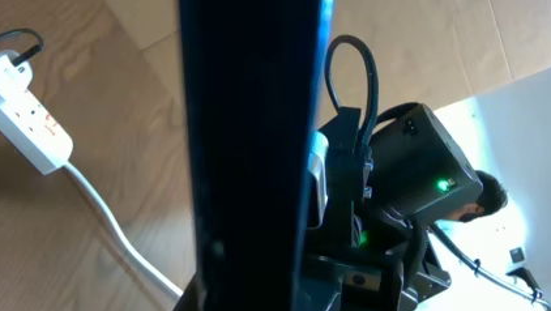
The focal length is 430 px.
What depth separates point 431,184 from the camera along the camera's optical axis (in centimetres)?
25.4

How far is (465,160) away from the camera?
0.866ft

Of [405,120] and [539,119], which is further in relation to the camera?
[539,119]

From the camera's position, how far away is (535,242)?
4.62m

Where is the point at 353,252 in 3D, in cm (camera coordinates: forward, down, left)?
(22.2, 4.9, -3.9)

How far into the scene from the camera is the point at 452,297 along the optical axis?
352mm

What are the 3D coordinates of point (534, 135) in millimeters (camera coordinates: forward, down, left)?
(4014, -192, -2359)

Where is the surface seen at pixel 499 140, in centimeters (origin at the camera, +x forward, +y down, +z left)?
(406.3, -14.6, -206.8)

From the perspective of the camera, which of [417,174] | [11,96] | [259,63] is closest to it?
[259,63]

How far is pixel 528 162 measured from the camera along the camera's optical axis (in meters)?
4.16

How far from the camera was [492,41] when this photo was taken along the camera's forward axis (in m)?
0.83

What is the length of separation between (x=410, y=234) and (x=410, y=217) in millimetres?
15

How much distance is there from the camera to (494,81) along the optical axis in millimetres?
886

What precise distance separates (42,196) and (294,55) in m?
0.54

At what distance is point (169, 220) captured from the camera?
746mm

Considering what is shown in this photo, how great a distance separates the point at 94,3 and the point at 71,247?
1.637 ft

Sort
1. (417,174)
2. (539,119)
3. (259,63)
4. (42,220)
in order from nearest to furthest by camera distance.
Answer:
1. (259,63)
2. (417,174)
3. (42,220)
4. (539,119)

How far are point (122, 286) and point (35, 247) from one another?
0.478 ft

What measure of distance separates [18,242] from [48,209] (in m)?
0.06

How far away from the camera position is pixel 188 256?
763 mm

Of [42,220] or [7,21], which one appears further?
[7,21]

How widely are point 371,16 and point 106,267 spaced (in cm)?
63.2

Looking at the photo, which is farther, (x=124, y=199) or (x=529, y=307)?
(x=124, y=199)
